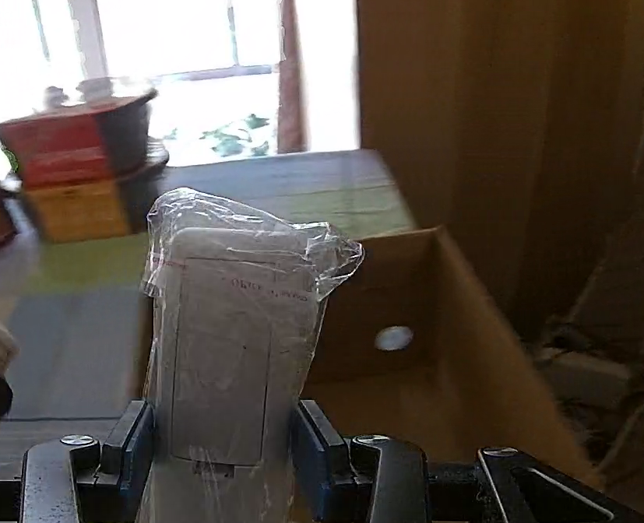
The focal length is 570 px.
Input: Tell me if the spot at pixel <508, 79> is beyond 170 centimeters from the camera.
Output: No
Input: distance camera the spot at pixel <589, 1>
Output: 74.8 centimeters
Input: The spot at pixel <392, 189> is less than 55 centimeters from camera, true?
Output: No
